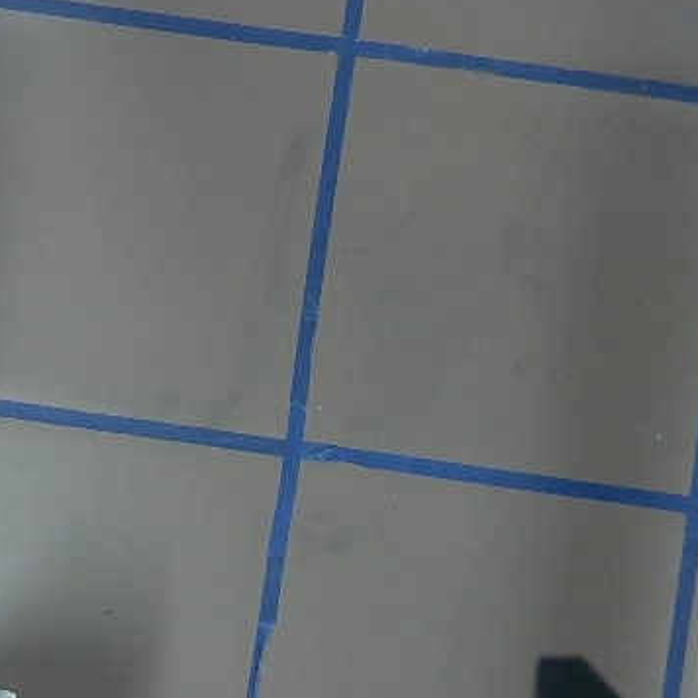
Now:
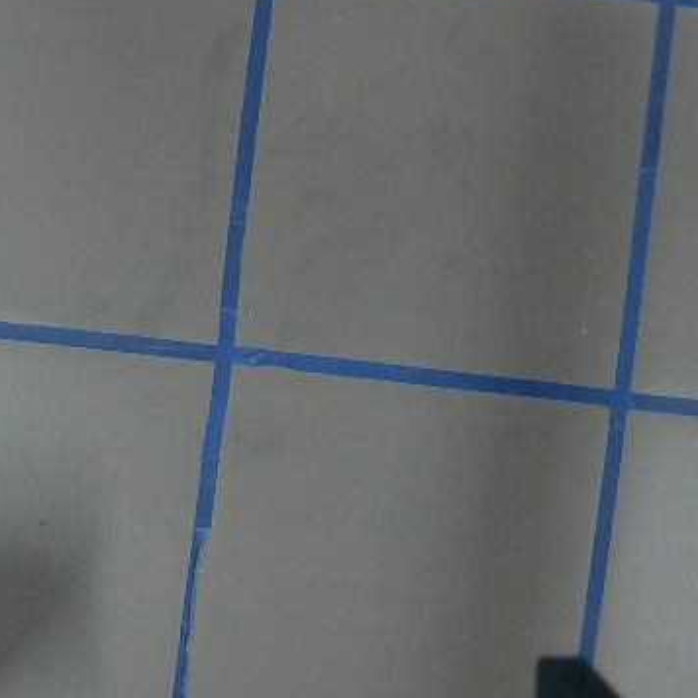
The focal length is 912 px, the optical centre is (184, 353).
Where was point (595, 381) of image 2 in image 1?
[670, 487]
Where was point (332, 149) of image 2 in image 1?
[404, 249]
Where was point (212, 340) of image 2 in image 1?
[281, 434]
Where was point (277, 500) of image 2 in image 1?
[343, 598]
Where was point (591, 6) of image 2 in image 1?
[666, 112]
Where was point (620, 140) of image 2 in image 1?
[696, 244]
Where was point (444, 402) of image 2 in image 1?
[514, 504]
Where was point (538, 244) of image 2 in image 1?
[612, 347]
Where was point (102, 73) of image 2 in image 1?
[180, 172]
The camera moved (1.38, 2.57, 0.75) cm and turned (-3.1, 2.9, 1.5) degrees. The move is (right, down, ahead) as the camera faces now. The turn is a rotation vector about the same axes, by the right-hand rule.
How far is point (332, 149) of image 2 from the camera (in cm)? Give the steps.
Same point in image 1: (404, 249)
Lens distortion: small
With the camera's turn undone = (404, 249) rotated by (3.1, -2.9, -1.5) degrees = (354, 195)
Parallax in y = 195 − 149 = 46 px
Pixels from centre = 195 − 353 = -158 px
Depth = (focal length × move down − pixels from centre × move ahead) ÷ parallax = (912 × 2.57 − (-158) × 0.75) ÷ 46 = (2343.84 − (-118.5)) ÷ 46 = 2462.34 ÷ 46 = 53.5 cm
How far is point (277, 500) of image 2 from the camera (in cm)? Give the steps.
Same point in image 1: (343, 598)
Lens distortion: small
With the camera's turn undone = (343, 598) rotated by (3.1, -2.9, -1.5) degrees = (300, 541)
Parallax in y = 541 − 500 = 41 px
Pixels from centre = 541 − 353 = 188 px
Depth = (focal length × move down − pixels from centre × move ahead) ÷ parallax = (912 × 2.57 − 188 × 0.75) ÷ 41 = (2343.84 − 141) ÷ 41 = 2202.84 ÷ 41 = 53.7 cm
